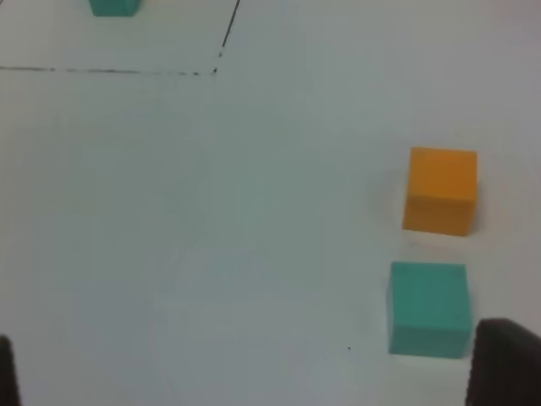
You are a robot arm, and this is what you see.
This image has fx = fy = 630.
What's the remaining forward stroke to the teal-green cube at (431, 324)? (in millimetres) A rough figure will do.
=> Something like 185 millimetres.
Looking down the gripper's axis, how far ahead of the tips is the orange block at (443, 190)? (in millimetres) A rough figure will do.
=> About 257 millimetres, forward only.
What direction, left or right, puts the gripper in line with the teal-green cube at (431, 324)?
=> Pretty sure it's right.
side-to-side offset of the orange block at (443, 190) from fingertips
(in millimetres) A rough figure will do.
=> 145 millimetres to the right, approximately.
